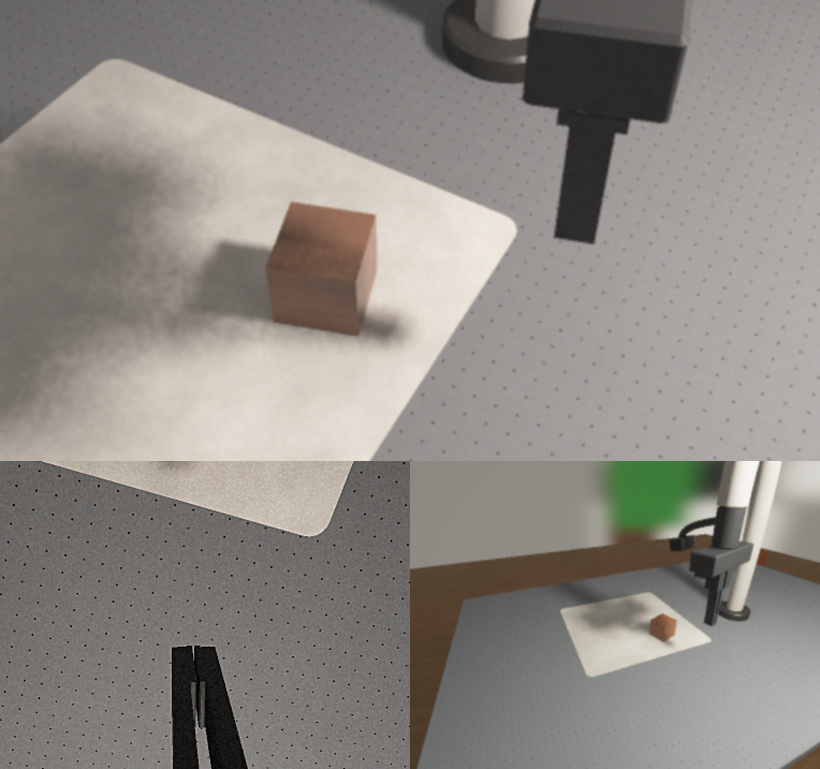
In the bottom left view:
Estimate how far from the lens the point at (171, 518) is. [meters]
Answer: It's roughly 0.227 metres from the lens.
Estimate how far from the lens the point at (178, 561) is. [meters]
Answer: It's roughly 0.238 metres from the lens.
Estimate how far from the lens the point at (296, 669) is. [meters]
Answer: It's roughly 0.280 metres from the lens.
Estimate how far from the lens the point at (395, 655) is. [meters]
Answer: It's roughly 0.284 metres from the lens.
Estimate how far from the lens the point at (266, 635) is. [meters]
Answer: It's roughly 0.267 metres from the lens.
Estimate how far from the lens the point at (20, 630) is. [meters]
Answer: It's roughly 0.245 metres from the lens.
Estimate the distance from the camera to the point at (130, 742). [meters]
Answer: It's roughly 0.290 metres from the lens.
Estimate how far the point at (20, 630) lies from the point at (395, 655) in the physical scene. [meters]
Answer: Best guess: 0.259 metres.
